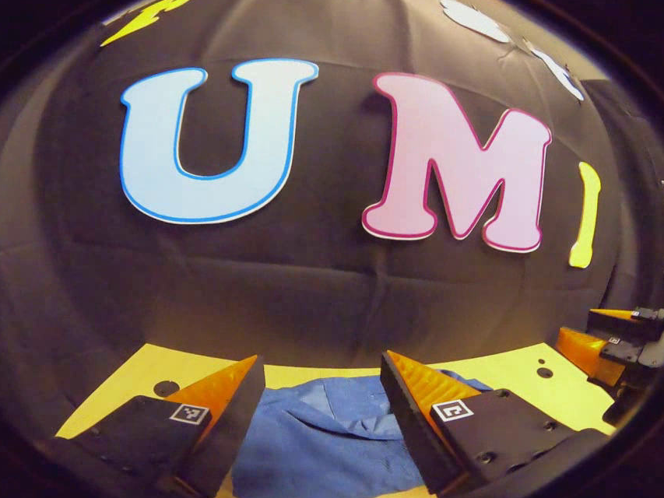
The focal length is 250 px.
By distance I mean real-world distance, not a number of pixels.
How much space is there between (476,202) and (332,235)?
245 millimetres

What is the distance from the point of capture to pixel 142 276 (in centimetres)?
34.7

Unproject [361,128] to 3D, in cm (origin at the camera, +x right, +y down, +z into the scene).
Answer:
(4.4, -19.8, 32.0)

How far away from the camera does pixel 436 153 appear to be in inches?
12.80

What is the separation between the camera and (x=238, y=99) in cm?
28.2

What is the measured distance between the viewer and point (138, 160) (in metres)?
0.28

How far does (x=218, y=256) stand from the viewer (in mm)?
360

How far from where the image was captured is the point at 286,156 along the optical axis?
0.31 metres

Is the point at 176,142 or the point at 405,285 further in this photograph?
the point at 405,285

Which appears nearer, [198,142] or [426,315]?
[198,142]

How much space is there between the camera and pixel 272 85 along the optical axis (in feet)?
0.91

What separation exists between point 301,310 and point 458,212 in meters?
0.32

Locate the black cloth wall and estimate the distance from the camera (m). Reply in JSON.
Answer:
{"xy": [319, 290], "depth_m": 0.398}

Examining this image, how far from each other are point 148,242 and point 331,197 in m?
0.31

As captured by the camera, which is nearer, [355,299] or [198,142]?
[198,142]

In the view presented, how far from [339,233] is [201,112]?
11.93 inches

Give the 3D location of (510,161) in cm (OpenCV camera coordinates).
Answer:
(31.7, -18.3, 33.3)

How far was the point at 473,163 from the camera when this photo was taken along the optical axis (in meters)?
0.33
